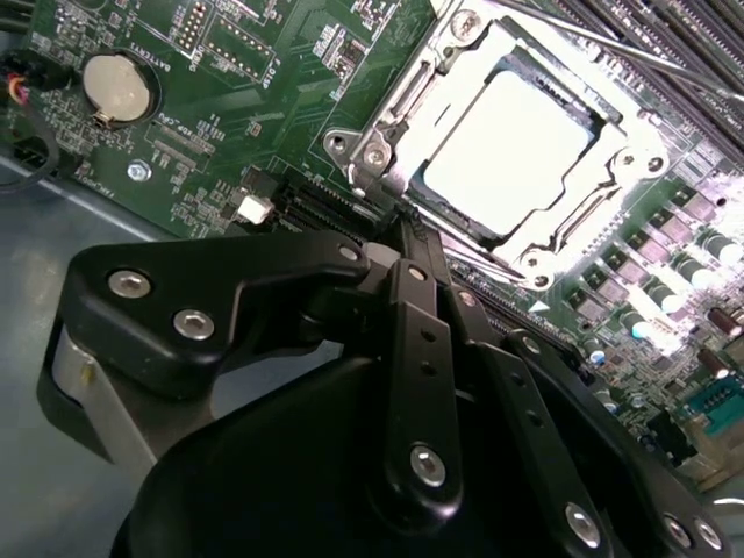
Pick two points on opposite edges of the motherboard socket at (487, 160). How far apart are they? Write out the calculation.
Real span ≈ 7.0 cm
Opposite edges: (434, 221), (582, 54)
Span in pixels = √((582 − 434)² + (221 − 54)²) = 223 px
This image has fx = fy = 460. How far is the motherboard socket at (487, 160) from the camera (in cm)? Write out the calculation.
Depth = focal length × real span / span in pixels = 460 × 7.0 / 223 = 14.4 cm
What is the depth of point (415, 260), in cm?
13.6
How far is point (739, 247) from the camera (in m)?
0.17
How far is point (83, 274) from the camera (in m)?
0.07
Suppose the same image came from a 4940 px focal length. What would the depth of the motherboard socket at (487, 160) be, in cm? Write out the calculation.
Depth = focal length × real span / span in pixels = 4940 × 7.0 / 223 = 155.1 cm
